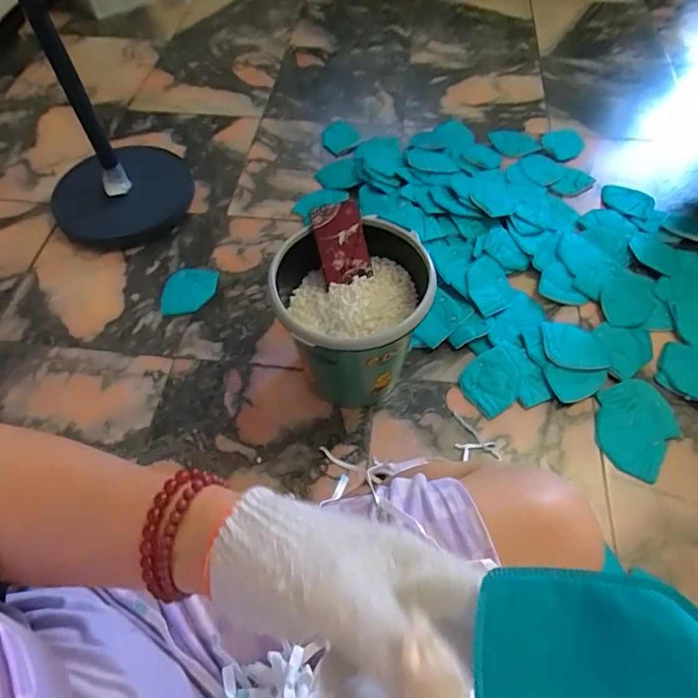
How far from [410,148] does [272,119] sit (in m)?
0.407

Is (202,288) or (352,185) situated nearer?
(202,288)

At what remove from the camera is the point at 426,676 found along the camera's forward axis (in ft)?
0.552

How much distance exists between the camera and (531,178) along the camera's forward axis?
119.9 centimetres

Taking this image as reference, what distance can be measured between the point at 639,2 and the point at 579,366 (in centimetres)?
150.4

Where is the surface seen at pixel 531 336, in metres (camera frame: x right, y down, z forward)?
(0.356, -0.025, 0.962)

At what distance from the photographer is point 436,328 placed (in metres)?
0.971

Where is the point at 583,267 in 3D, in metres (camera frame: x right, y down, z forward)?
(0.496, -0.173, 1.047)

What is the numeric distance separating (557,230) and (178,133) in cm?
105.5

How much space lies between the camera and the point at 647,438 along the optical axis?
85.5cm

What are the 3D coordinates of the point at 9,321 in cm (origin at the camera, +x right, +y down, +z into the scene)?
(-70.2, -5.8, 102.2)

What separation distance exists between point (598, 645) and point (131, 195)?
1252mm

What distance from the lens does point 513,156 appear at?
49.79 inches

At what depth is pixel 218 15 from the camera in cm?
168.3

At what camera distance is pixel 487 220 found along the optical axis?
106.7 cm

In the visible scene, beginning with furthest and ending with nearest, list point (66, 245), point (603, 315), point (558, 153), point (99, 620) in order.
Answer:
point (558, 153) → point (66, 245) → point (603, 315) → point (99, 620)

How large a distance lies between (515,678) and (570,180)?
4.076 ft

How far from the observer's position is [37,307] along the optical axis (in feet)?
3.421

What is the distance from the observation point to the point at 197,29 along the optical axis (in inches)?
65.16

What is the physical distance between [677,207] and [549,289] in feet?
1.445

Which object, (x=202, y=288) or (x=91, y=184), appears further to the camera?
(x=91, y=184)

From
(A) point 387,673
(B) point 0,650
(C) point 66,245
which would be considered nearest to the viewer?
(A) point 387,673

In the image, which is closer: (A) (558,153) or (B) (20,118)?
(A) (558,153)
